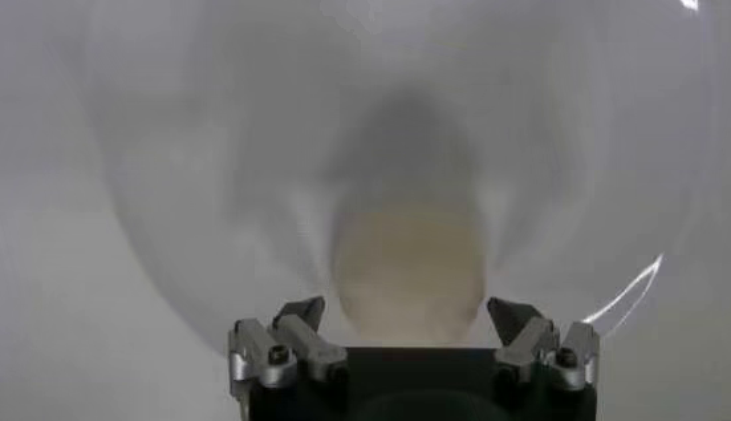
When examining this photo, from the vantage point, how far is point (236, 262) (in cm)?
24.2

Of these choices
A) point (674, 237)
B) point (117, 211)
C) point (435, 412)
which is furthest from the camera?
point (674, 237)

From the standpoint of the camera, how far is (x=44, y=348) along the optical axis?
0.249 meters

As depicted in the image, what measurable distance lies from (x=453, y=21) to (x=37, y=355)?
0.964ft

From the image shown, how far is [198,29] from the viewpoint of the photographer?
0.219m

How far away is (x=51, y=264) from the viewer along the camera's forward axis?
9.57 inches

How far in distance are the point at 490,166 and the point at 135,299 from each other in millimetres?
213

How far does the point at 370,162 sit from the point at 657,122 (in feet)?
0.559

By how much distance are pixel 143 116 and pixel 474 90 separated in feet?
0.565

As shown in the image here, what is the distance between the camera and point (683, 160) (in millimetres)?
251

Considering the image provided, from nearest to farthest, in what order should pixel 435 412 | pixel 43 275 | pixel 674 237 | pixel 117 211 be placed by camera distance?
pixel 435 412 < pixel 117 211 < pixel 43 275 < pixel 674 237

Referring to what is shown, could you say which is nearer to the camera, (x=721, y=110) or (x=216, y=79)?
(x=216, y=79)

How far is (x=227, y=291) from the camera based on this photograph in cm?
24.2

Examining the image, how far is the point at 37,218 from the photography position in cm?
23.9

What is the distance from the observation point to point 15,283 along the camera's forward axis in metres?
0.243

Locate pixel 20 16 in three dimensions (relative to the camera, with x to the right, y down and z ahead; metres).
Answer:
(-0.173, -0.098, 0.225)

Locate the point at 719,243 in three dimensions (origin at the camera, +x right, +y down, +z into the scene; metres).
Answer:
(0.230, 0.022, 0.268)

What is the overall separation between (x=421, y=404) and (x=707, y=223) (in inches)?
9.73

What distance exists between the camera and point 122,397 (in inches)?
10.09

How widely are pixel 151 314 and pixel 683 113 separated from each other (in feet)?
1.081

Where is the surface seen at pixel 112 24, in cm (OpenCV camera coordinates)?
(-11.6, -8.6, 20.3)

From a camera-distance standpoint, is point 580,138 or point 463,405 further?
point 580,138

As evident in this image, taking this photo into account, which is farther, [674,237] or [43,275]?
[674,237]
